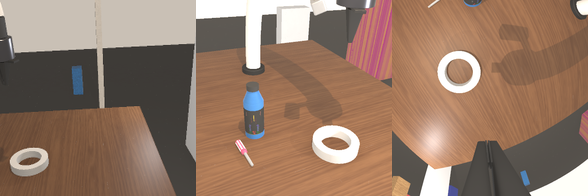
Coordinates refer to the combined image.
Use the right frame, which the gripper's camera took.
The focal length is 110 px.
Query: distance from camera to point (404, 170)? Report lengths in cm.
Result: about 163.3 cm
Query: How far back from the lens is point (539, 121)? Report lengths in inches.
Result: about 17.1 in
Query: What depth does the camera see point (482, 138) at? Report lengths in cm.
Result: about 42.8 cm
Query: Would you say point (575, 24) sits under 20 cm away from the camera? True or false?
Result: false
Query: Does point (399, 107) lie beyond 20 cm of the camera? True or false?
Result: true
